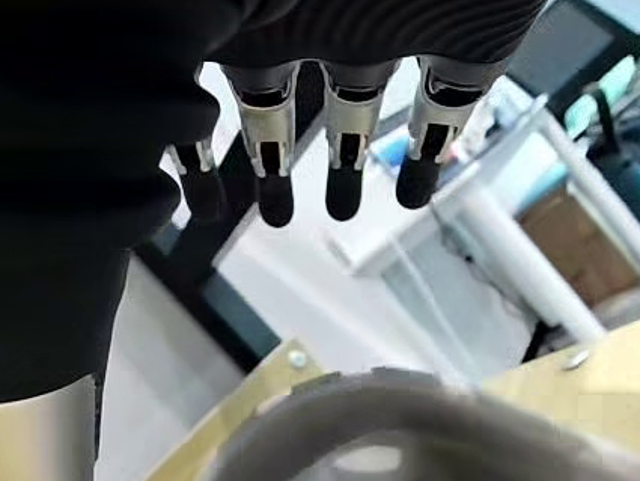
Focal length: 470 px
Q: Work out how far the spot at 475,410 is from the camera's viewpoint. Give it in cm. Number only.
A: 14
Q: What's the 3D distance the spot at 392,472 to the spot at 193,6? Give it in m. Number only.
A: 0.15
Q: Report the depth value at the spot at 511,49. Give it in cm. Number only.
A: 9
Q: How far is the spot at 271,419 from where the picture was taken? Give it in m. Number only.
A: 0.15
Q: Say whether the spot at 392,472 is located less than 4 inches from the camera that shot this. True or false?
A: false
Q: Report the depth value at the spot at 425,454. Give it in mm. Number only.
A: 151
